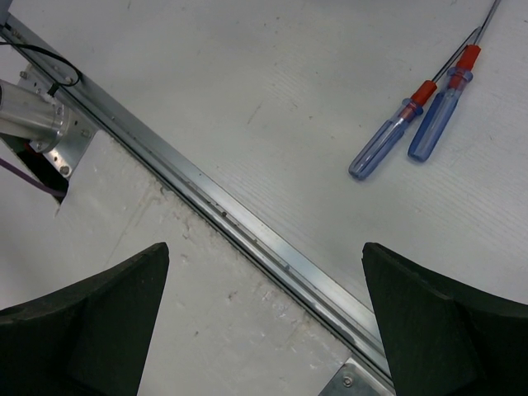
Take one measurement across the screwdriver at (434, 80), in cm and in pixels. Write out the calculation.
Real size ~ 16.4 cm
Edges: (353, 177), (480, 27)
Apparent size = sqrt((480 - 353)**2 + (177 - 27)**2) = 197 px
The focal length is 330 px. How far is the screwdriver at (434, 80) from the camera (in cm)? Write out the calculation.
Depth = focal length * real size / apparent size = 330 * 16.4 / 197 = 27.5 cm
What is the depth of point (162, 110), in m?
0.40
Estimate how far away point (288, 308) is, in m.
0.31
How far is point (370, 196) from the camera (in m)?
0.30
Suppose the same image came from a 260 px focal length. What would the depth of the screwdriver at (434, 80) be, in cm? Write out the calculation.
Depth = focal length * real size / apparent size = 260 * 16.4 / 197 = 21.6 cm
